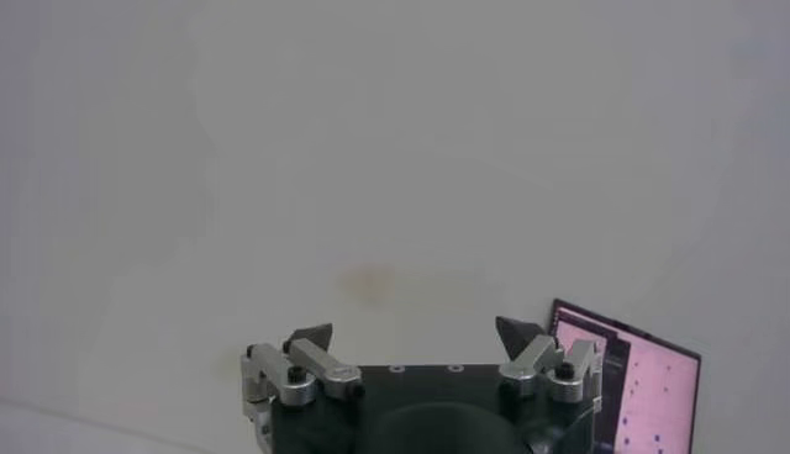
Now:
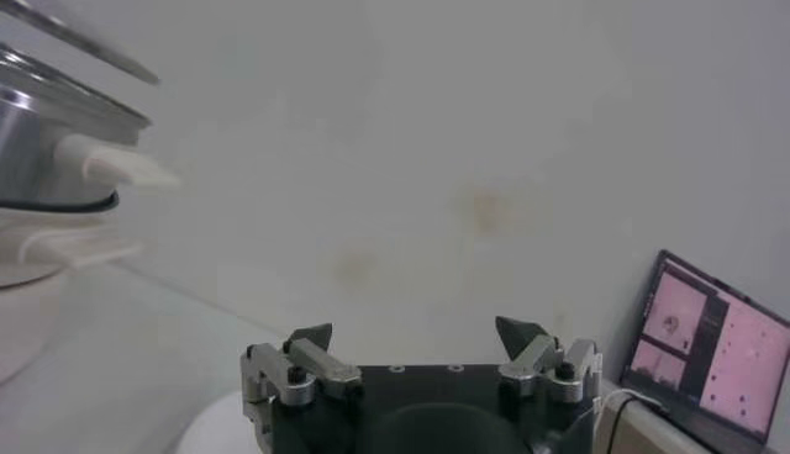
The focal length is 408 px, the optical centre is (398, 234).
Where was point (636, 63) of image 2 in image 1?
[500, 126]
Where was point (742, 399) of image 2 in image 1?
[657, 438]
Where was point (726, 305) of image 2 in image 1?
[627, 344]
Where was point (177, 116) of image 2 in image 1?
[36, 231]
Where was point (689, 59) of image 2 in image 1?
[551, 117]
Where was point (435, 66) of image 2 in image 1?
[300, 152]
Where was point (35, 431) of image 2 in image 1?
out of view
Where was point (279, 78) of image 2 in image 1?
[143, 181]
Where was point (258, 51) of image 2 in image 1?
[119, 158]
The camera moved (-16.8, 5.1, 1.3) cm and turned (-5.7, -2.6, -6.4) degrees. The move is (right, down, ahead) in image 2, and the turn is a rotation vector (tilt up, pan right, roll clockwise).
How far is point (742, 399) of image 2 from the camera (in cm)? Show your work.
Match in image 1: (657, 438)
Lens distortion: small
Corrected for the turn = (657, 438) rotated by (5.7, 2.6, 6.4) degrees = (649, 422)
Parallax in x = 649 - 742 = -93 px
Pixels from centre = 649 - 398 = 251 px
Depth = (focal length * move right - pixels from centre * move ahead) / parallax = (408 * (-16.8) - 251 * 1.3) / (-93) = (-6854.4 - 326.3) / (-93) = -7180.7 / (-93) = 77.2 cm
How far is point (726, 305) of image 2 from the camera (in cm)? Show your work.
Match in image 1: (627, 344)
Lens distortion: small
Corrected for the turn = (627, 344) rotated by (5.7, 2.6, 6.4) degrees = (634, 329)
Parallax in x = 634 - 726 = -92 px
Pixels from centre = 634 - 398 = 236 px
Depth = (focal length * move right - pixels from centre * move ahead) / parallax = (408 * (-16.8) - 236 * 1.3) / (-92) = (-6854.4 - 306.8) / (-92) = -7161.2 / (-92) = 77.8 cm
